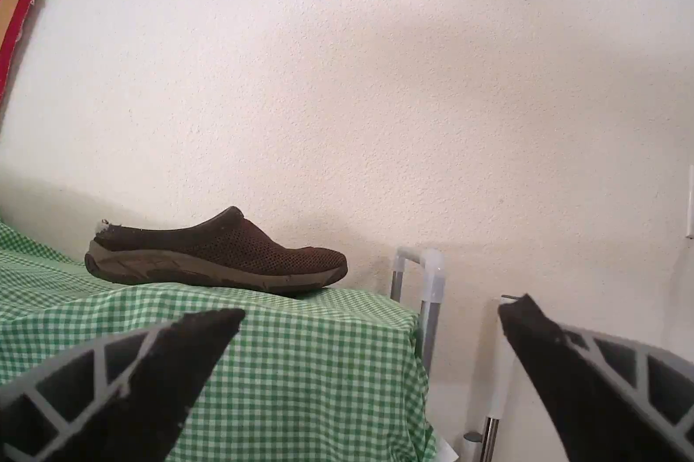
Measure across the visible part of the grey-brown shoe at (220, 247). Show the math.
Physical size: about 25.1 cm
Edge pixels: (92, 239), (343, 255)
Size in the image = sqrt((343 - 92)^2 + (255 - 239)^2) = 252 px
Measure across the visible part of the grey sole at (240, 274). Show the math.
Physical size: about 23.6 cm
Edge pixels: (85, 260), (333, 283)
Size in the image = sqrt((333 - 85)^2 + (283 - 260)^2) = 249 px
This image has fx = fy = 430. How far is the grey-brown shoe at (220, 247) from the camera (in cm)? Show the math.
Distance = focal length * physical size / size in the image = 430 * 25.1 / 252 = 42.8 cm
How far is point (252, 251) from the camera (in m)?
0.416
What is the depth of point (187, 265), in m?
0.382
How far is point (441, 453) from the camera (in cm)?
27.3
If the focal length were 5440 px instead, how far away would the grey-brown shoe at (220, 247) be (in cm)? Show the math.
Distance = focal length * physical size / size in the image = 5440 * 25.1 / 252 = 541.8 cm
